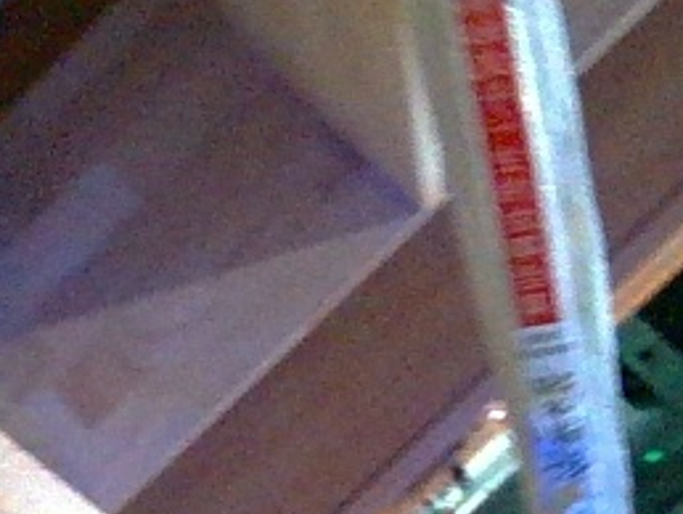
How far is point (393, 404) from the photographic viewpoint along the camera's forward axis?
2.728 feet

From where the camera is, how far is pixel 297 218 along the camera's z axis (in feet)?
2.545

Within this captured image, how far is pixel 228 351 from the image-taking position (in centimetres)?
76.6

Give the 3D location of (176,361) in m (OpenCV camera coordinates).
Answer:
(-0.122, 0.077, 0.765)

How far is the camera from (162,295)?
2.539ft

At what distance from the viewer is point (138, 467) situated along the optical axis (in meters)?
0.750

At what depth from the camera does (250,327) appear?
76.8cm

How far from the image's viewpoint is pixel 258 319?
768mm

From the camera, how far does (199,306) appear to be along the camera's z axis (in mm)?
772

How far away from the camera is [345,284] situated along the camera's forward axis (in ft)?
2.504
